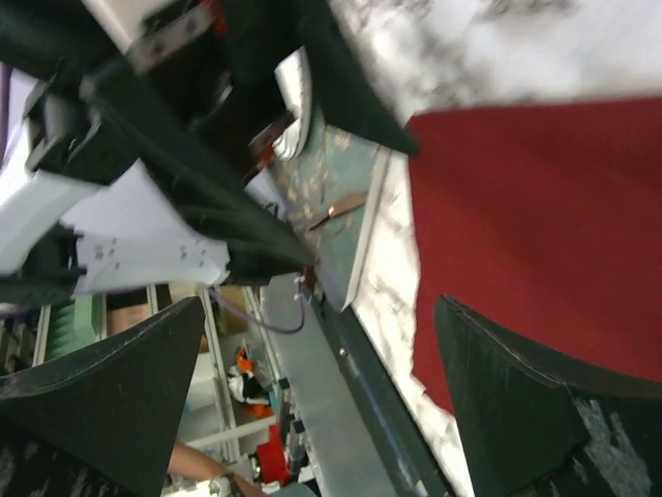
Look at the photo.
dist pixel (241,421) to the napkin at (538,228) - 226.5cm.
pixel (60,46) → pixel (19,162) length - 12.5cm.
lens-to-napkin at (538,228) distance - 23.2cm.
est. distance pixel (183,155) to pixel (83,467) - 13.3cm.
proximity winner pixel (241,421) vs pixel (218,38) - Pixel (218,38).
